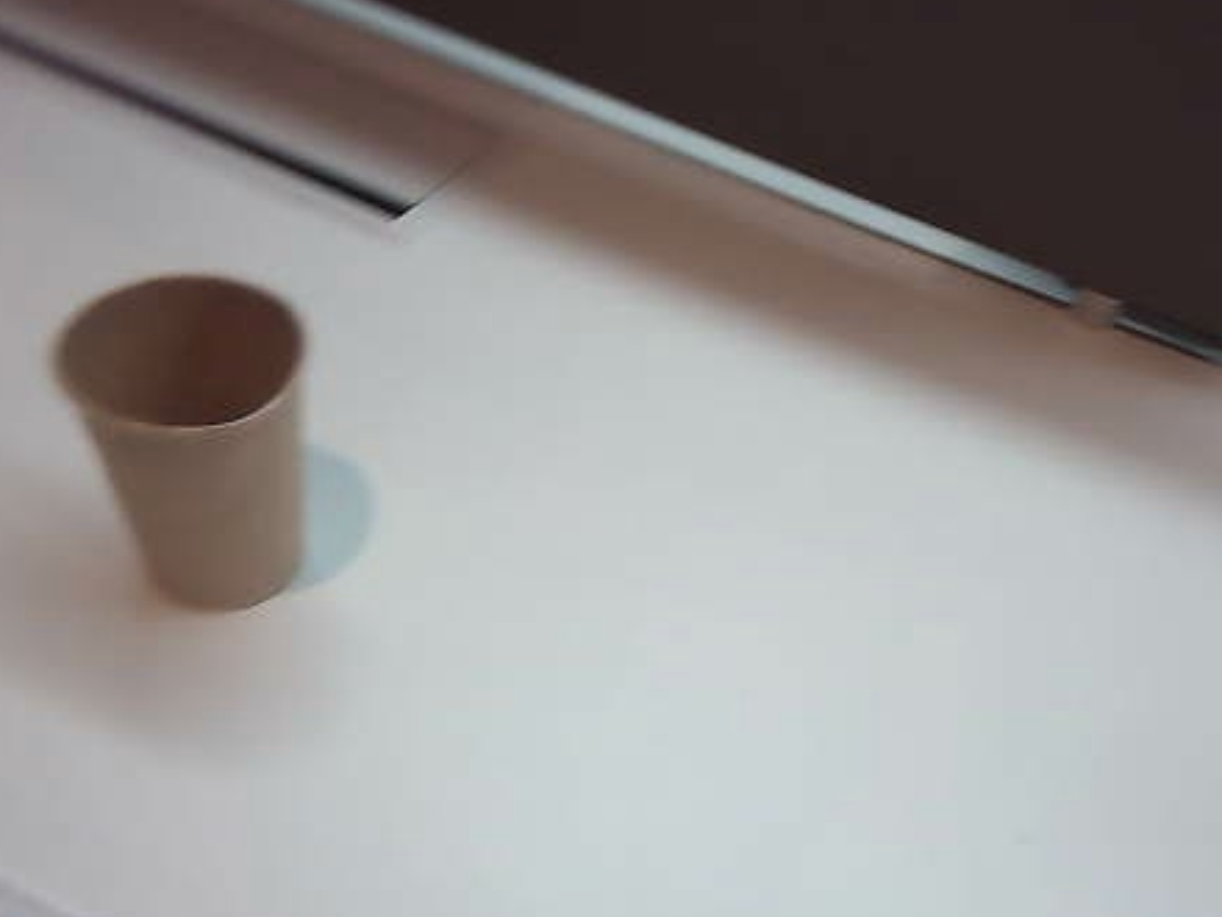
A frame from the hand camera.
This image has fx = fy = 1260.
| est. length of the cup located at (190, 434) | 107 mm |
